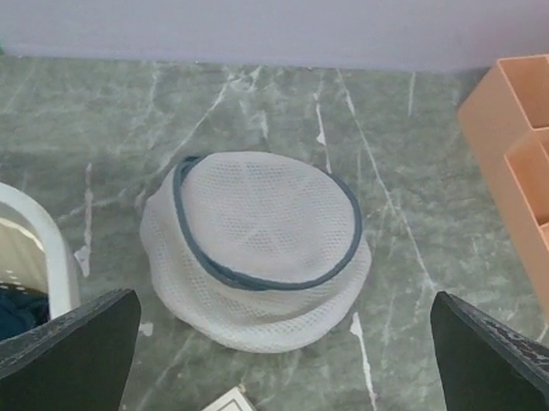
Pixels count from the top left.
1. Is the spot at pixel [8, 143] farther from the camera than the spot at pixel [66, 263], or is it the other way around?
The spot at pixel [8, 143].
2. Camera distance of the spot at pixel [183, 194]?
43.8 cm.
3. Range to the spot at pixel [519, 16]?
55.8 cm.
